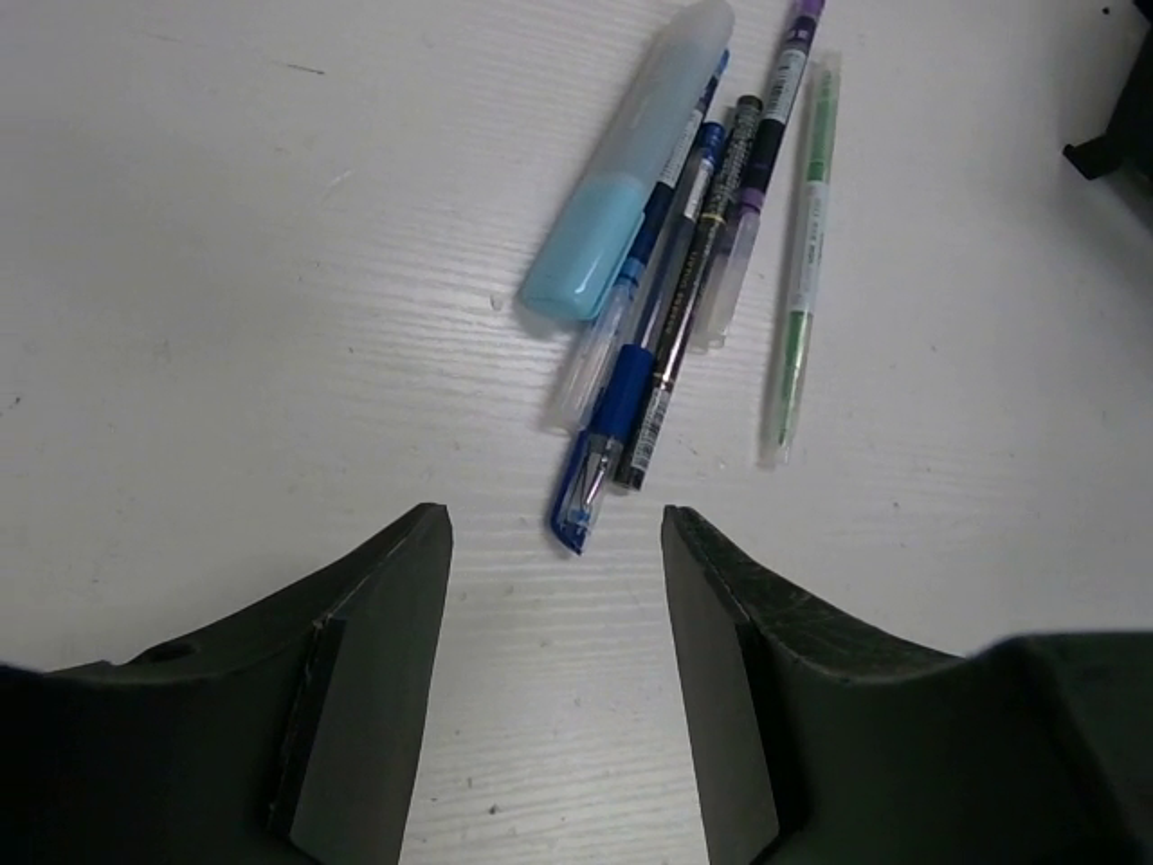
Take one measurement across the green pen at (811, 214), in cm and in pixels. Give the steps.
Physical span ≈ 15.2 cm
Edge pixels: (774, 463), (836, 55)
Span in the image = √((836 − 774)² + (463 − 55)²) = 413 px
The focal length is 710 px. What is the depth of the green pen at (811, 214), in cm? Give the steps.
Distance from the camera = focal length × physical span / span in the image = 710 × 15.2 / 413 = 26.1 cm
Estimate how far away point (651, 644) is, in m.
0.221
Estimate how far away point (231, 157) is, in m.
0.187
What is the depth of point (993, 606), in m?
0.273
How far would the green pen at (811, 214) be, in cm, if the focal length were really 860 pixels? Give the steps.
Distance from the camera = focal length × physical span / span in the image = 860 × 15.2 / 413 = 31.7 cm
